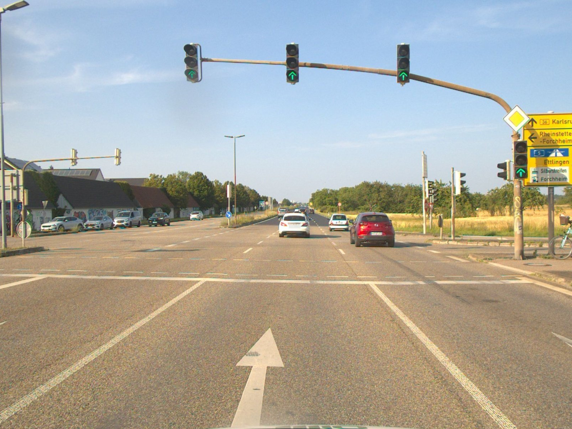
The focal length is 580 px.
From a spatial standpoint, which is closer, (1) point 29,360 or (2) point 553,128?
(1) point 29,360

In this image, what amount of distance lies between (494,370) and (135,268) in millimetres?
11758

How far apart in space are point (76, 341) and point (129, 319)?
1584mm

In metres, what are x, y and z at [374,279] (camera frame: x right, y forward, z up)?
(2.18, 14.12, -1.51)

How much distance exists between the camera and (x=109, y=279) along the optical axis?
13.3m

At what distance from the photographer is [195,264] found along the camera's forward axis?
17375 millimetres

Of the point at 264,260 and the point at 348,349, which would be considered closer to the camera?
the point at 348,349

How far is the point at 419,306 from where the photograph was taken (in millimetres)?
9997

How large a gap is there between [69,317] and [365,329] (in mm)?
4328

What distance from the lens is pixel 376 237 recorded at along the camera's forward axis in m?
24.9

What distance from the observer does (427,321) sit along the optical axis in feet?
28.0

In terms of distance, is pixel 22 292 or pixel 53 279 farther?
pixel 53 279

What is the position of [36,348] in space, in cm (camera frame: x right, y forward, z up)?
(-282, 657, -145)

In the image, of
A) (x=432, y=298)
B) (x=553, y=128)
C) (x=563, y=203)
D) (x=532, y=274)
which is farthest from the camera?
(x=563, y=203)

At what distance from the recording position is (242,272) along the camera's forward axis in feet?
49.9

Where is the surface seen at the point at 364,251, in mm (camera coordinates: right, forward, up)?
(3325, 24283, -1488)

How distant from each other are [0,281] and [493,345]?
33.8 feet

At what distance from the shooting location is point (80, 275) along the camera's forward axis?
14008 millimetres

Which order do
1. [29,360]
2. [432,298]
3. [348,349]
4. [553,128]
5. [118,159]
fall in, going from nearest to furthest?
[29,360], [348,349], [432,298], [553,128], [118,159]

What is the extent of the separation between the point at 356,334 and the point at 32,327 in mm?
4312

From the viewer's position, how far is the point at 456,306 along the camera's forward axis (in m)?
10.1

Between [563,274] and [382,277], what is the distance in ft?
14.0

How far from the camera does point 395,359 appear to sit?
6184mm
